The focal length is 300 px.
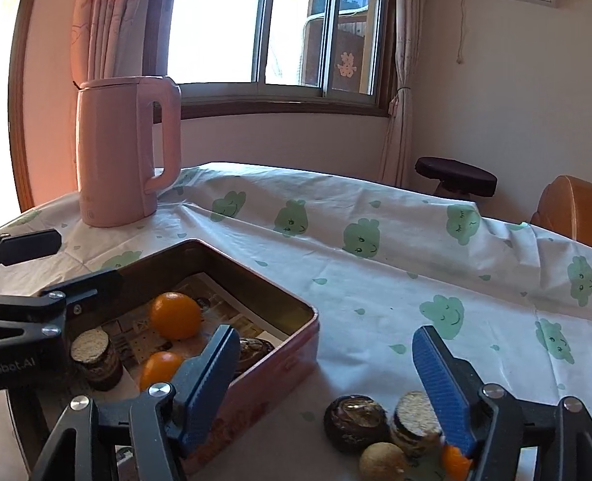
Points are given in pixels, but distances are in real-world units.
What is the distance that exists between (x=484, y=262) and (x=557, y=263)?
10.4 cm

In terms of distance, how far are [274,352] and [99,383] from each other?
12.7 centimetres

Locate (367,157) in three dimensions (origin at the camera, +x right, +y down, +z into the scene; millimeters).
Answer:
(519, -618, 2103)

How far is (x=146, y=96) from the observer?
1.101 ft

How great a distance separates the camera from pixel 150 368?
0.149 m

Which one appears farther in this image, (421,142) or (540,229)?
(421,142)

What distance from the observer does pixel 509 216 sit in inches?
74.98

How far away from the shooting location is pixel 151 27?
819mm

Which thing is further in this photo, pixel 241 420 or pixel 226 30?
pixel 226 30

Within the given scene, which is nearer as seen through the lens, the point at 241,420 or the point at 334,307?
the point at 241,420

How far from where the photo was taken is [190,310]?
209 millimetres

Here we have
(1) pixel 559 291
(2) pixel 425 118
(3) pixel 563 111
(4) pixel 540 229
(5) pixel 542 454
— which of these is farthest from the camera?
(2) pixel 425 118

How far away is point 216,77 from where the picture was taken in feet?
3.993

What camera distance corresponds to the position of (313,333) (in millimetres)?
172

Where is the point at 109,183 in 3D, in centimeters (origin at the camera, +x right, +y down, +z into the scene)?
(-26.8, -8.3, 36.1)

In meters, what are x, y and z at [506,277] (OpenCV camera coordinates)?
(0.228, 0.040, 0.265)

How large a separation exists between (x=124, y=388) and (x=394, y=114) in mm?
2326

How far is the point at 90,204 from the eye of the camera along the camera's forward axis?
1.199 feet

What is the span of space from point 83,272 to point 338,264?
28.7 cm

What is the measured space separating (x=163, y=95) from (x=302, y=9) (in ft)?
5.116

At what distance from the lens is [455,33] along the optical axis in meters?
1.719

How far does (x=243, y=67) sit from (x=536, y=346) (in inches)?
60.27

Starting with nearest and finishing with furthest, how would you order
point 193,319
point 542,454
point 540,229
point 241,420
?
point 542,454 → point 241,420 → point 193,319 → point 540,229
